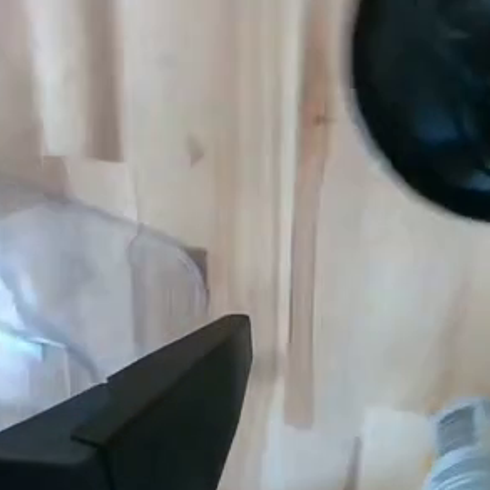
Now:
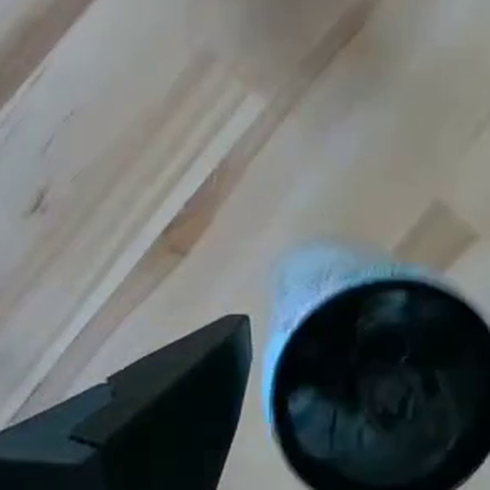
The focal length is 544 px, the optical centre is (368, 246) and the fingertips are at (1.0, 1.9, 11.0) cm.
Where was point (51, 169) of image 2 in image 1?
[183, 117]
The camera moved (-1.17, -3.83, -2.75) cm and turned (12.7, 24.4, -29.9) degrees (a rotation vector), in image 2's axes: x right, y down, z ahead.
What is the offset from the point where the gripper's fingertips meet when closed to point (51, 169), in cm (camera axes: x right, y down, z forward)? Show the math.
Same point in image 1: (183, 117)
Lens distortion: small
Corrected for the turn = (183, 117) rotated by (-12.7, -24.4, 29.9) degrees = (-23, 65)
Shift in y = 65 - 169 = -104 px
Pixels from centre = 65 - 246 = -181 px
Depth = (focal length * move down - pixels from centre * move ahead) / shift = (544 * (-3.83) - (-181) * (-2.75)) / (-104) = (-2083.52 - 497.75) / (-104) = -2581.27 / (-104) = 24.8 cm
Right of the camera = (x - centre x) * depth / focal length = (51 - 368) * 24.8 / 544 = -14.5 cm
Down from the camera = (y - centre y) * depth / focal length = (169 - 246) * 24.8 / 544 = -3.5 cm
From the fingertips = (right, down, depth) - fingertips = (-14.5, -3.5, 24.8) - (1.0, 1.9, 11.0) = (-15.5, -5.4, 13.8) cm
Between the fingers? no
